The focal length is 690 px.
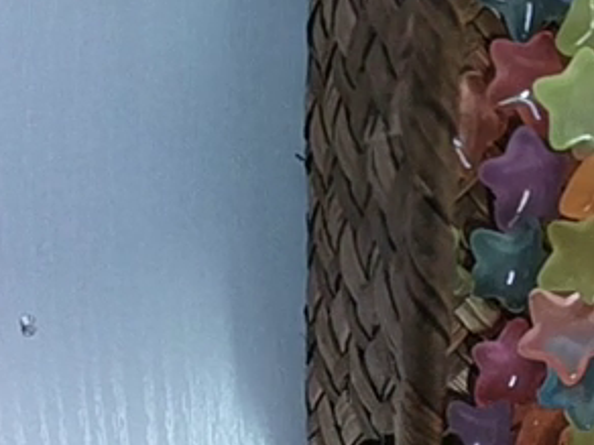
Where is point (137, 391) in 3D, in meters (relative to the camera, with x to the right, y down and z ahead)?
(-0.034, 0.036, 0.142)

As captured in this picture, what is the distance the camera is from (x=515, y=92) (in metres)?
0.124

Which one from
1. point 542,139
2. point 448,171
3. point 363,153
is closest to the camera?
point 448,171

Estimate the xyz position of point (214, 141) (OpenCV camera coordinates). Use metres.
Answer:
(-0.016, -0.016, 0.134)

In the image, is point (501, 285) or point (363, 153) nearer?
point (363, 153)

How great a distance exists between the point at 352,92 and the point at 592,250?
6.5 centimetres

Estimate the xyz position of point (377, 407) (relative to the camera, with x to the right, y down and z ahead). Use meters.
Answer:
(0.010, 0.026, 0.093)

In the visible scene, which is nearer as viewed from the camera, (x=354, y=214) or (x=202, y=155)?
(x=354, y=214)

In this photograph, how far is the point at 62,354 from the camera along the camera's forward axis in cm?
13.8

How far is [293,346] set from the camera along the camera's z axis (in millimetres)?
144

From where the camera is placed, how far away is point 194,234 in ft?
0.449

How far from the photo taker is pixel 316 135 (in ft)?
0.414

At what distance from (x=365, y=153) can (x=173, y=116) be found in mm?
52

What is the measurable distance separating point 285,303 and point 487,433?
5.0cm

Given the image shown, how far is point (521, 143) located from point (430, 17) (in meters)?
0.069

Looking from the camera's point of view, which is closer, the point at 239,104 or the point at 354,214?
the point at 354,214

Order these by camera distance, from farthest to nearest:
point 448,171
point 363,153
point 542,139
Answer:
point 542,139 → point 363,153 → point 448,171

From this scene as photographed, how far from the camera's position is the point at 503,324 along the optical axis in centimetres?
13.5

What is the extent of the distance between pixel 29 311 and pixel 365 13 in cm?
9.2

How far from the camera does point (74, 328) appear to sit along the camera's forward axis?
0.137 meters

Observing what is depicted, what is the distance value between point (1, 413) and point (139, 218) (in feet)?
0.179

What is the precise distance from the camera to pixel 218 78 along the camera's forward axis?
0.132 metres

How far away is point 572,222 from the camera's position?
0.130m
